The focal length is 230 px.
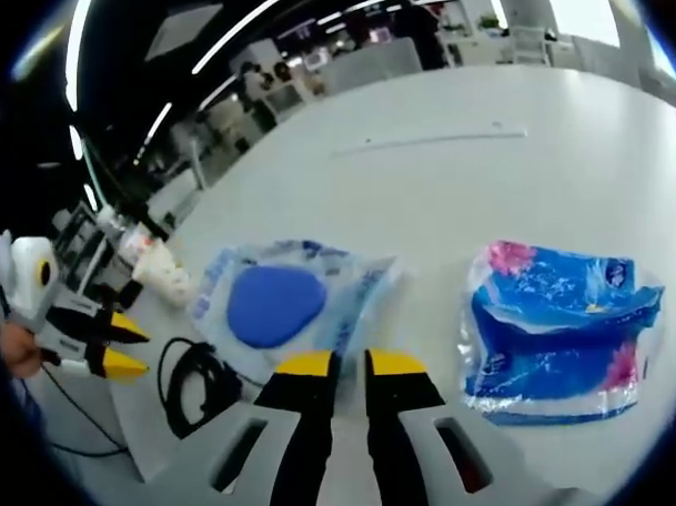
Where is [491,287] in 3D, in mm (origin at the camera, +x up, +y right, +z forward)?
(-20, 82, 107)

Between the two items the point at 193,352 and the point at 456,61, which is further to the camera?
the point at 456,61

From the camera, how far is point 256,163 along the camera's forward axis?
0.545 m

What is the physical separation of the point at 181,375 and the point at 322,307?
17.4 cm

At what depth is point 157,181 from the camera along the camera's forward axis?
3.500 meters

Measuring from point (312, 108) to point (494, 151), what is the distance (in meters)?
0.800

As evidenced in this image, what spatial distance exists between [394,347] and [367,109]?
516 mm

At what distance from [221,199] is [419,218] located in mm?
457

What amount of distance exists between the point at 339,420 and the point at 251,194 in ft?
1.274

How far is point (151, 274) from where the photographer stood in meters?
0.212

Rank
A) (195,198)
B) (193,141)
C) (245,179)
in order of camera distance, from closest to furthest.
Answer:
(245,179) → (193,141) → (195,198)

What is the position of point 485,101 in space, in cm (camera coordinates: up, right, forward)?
(26.6, 26.1, 28.9)

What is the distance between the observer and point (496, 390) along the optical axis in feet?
0.272

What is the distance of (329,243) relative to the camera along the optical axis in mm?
220

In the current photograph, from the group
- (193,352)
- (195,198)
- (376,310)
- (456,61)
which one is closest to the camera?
(376,310)

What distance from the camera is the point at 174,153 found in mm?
3579

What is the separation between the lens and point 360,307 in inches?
5.55

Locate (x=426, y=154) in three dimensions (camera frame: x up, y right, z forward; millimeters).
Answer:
(117, 106, 249)

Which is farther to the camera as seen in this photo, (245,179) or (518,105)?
(245,179)

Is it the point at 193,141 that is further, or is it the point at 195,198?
the point at 195,198

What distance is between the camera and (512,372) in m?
0.084

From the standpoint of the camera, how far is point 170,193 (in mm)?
1558

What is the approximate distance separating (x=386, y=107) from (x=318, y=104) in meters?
0.484
